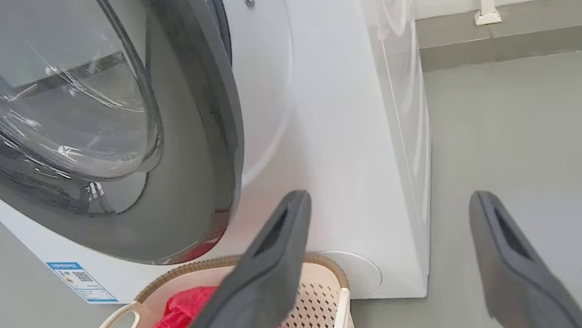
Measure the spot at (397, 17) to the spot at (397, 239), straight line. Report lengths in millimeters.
approximately 263 mm
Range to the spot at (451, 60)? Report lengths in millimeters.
approximately 1001 mm
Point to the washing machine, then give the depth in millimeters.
(345, 88), 351 mm
